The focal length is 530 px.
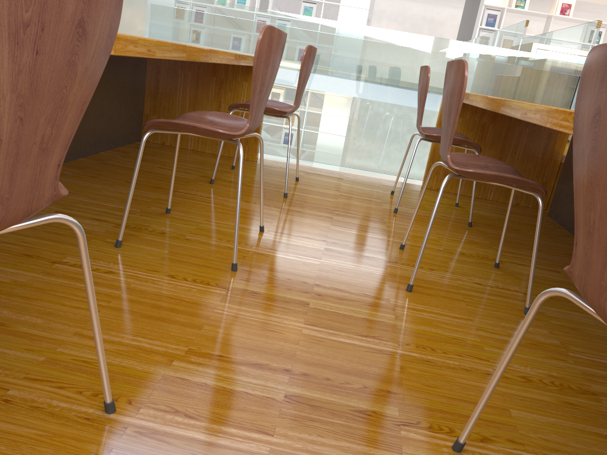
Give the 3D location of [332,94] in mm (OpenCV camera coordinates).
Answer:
(174, -806, 3182)

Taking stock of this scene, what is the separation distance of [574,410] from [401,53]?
2.43 meters

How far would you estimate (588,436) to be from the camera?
1.05m

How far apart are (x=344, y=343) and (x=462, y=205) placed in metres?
1.92

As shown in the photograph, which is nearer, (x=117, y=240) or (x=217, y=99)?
(x=117, y=240)

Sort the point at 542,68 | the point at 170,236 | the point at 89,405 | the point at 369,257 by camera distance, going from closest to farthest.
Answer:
the point at 89,405
the point at 170,236
the point at 369,257
the point at 542,68

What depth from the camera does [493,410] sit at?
1.08 metres

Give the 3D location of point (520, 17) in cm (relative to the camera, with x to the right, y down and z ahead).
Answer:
(478, -462, 1156)

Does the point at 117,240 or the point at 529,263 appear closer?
the point at 117,240

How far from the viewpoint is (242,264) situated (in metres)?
1.61

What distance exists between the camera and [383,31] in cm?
746

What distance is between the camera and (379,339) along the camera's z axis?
129cm

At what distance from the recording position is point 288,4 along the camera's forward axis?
1061 cm

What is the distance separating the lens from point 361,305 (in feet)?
4.79

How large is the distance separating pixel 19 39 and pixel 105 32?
0.18m

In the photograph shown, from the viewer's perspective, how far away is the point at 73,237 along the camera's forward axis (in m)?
1.59

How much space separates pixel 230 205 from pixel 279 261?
0.60 m

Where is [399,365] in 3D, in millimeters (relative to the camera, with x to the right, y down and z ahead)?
(218, 313, 1187)

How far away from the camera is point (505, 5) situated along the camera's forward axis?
8.22 meters

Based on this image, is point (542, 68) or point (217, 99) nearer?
point (217, 99)

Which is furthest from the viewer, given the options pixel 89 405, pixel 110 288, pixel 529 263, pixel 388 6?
pixel 388 6

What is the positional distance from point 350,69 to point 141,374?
253 centimetres

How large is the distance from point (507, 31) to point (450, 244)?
147 inches
